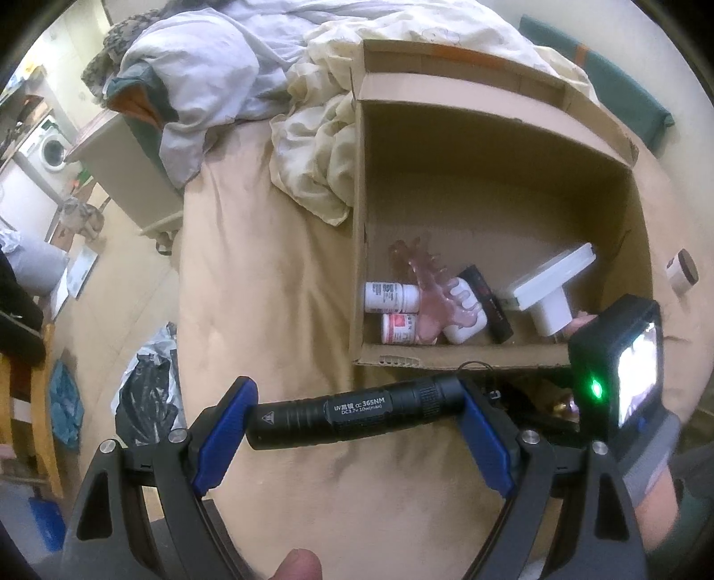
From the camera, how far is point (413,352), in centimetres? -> Around 19.6cm.
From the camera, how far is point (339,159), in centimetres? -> Around 25.8cm.
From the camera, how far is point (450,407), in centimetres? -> Around 9.9cm.
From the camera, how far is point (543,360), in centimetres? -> Around 16.4cm.
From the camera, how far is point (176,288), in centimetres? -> Around 82.5cm.
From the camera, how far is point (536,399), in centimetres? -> Around 21.6cm.
